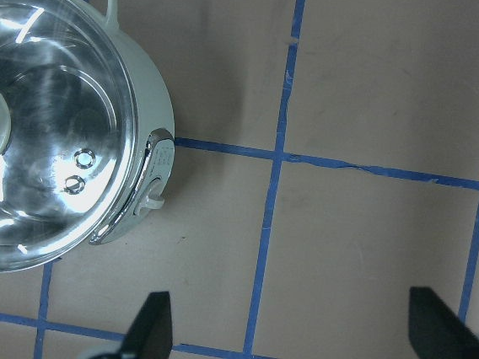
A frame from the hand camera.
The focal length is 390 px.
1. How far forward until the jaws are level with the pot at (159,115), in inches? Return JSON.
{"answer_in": 8.5}
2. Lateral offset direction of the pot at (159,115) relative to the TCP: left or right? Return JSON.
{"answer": "left"}
